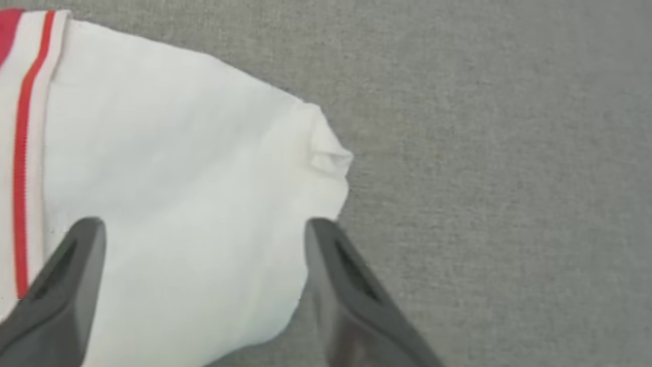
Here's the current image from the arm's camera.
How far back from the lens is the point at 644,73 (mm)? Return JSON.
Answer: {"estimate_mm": 298}
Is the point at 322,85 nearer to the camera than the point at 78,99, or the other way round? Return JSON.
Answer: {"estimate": "point at 78,99"}
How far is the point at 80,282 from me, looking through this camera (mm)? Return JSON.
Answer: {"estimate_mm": 80}
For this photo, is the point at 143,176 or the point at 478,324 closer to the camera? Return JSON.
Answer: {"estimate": "point at 143,176"}
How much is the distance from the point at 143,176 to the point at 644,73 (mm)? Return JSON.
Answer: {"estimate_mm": 266}
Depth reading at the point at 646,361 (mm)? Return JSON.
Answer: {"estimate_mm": 228}
